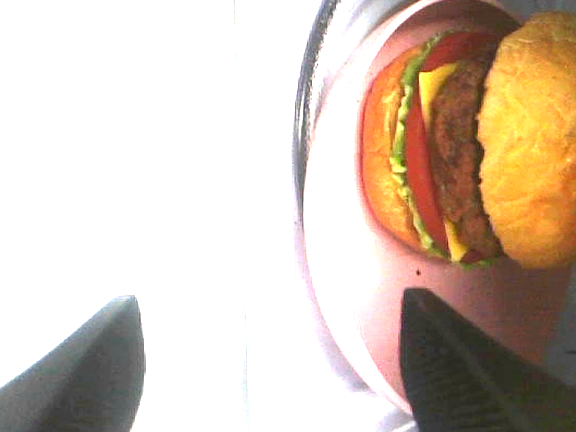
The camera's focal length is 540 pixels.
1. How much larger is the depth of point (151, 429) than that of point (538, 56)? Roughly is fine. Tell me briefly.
It's 2 inches farther away.
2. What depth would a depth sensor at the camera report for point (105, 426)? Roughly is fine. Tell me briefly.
Close to 4 inches.
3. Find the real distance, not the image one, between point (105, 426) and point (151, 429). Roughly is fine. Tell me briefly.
It comes to 6 inches.
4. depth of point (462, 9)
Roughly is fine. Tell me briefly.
Close to 10 inches.
